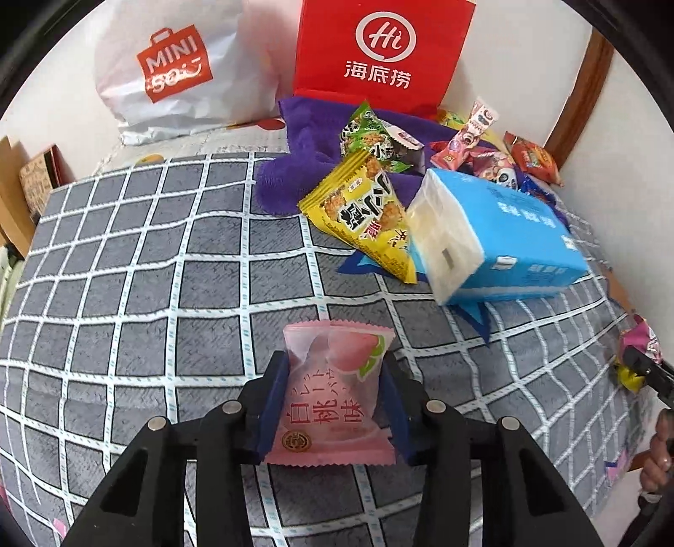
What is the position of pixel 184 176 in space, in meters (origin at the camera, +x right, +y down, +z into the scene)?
(-0.133, -0.105, 0.189)

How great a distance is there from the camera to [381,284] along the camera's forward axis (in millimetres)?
159

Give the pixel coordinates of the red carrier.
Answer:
(379, 50)

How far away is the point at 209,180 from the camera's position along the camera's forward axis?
0.191 metres

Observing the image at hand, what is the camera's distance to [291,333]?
0.372ft

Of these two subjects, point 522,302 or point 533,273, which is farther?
point 522,302

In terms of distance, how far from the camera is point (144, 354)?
11.0cm

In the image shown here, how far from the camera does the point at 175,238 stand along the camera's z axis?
154 millimetres

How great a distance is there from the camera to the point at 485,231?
125 millimetres

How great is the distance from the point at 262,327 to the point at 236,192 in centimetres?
11.9

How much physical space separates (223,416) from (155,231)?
0.155 meters

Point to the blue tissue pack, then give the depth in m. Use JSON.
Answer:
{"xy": [505, 240], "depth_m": 0.125}

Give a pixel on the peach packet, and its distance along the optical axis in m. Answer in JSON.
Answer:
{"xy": [332, 391], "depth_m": 0.105}

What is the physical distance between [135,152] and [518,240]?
416 mm

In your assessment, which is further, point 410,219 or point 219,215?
point 410,219

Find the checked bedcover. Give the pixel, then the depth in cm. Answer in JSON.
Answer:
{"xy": [126, 261], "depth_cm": 13.9}

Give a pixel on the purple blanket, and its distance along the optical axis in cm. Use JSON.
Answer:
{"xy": [295, 185], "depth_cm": 16.5}

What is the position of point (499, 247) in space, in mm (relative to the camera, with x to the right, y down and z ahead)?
(93, -25, 121)

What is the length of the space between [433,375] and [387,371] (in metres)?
0.046

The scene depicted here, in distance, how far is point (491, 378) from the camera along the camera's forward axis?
0.441 ft

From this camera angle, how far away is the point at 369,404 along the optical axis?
0.104m

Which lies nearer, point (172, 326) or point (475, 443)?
point (475, 443)
